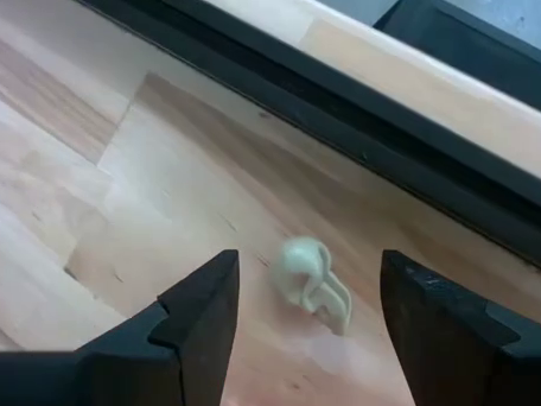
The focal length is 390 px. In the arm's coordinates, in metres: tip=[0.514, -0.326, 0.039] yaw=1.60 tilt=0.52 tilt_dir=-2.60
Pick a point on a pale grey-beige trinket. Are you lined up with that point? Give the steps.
Pale grey-beige trinket: pixel (307, 280)
Spot straight below the gripper: (329, 269)
Gap right in the picture ≈ -0.006 m
Gap up in the picture ≈ -0.004 m
Picture right, in the arm's axes = (cos(yaw), sin(yaw)) = (cos(1.60), sin(1.60)) = (-0.029, 1.000)
Picture up, in the arm's axes = (-sin(yaw), cos(yaw)) = (-1.000, -0.029)
Move = gap right · picture right + gap up · picture up = -0.006 · (-0.029, 1.000) + (-0.004) · (-1.000, -0.029) = (0.004, -0.006) m
Goal = tip + move = (0.514, -0.326) + (0.004, -0.006) = (0.518, -0.332) m
Distance to move = √(0.004² + (-0.006)²) = 0.007 m
Lined up (within 0.02 m)? 0.007 < 0.02, so yes
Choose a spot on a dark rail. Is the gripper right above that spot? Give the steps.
Dark rail: pixel (402, 114)
Spot straight below the gripper: (329, 269)
Gap right in the picture ≈ 0.024 m
Gap up in the picture ≈ 0.045 m
Picture right, in the arm's axes = (cos(yaw), sin(yaw)) = (cos(1.60), sin(1.60)) = (-0.029, 1.000)
Picture up, in the arm's axes = (-sin(yaw), cos(yaw)) = (-1.000, -0.029)
Move = gap right · picture right + gap up · picture up = 0.024 · (-0.029, 1.000) + 0.045 · (-1.000, -0.029) = (-0.046, 0.023) m
Goal = tip + move = (0.514, -0.326) + (-0.046, 0.023) = (0.468, -0.303) m
Distance to move = √((-0.046)² + 0.023²) = 0.051 m
Lined up (within 0.02 m)? 0.051 ≥ 0.02, so no
